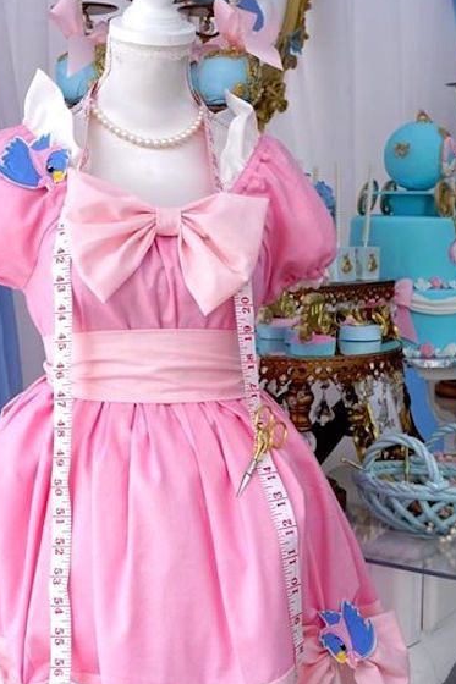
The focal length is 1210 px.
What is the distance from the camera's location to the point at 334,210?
173cm

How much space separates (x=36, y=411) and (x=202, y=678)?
0.26 m

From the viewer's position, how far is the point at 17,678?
3.05 feet

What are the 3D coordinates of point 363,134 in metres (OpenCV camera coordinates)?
(0.26, -0.40, 2.34)

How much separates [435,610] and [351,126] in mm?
1203

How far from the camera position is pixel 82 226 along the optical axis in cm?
91

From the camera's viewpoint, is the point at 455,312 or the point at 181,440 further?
the point at 455,312

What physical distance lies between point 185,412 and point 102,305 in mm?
110

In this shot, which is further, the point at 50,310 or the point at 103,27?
the point at 103,27

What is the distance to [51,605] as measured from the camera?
3.00ft

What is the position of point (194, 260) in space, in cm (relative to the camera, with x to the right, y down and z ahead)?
(-3, -6, 95)

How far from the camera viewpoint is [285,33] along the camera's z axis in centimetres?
211

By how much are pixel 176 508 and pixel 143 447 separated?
6 centimetres

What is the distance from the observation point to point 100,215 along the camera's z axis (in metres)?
0.92

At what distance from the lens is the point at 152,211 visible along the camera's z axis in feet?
3.11

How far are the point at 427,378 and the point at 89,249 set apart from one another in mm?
1100

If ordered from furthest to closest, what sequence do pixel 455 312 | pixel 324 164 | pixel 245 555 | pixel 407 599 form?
1. pixel 324 164
2. pixel 455 312
3. pixel 407 599
4. pixel 245 555

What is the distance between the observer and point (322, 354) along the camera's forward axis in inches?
61.4

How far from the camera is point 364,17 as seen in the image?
2339 millimetres

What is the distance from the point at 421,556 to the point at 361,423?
33 centimetres

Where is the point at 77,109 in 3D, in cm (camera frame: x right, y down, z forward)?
(-13, -20, 102)

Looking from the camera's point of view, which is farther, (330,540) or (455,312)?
(455,312)

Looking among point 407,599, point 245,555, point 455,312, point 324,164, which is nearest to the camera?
point 245,555
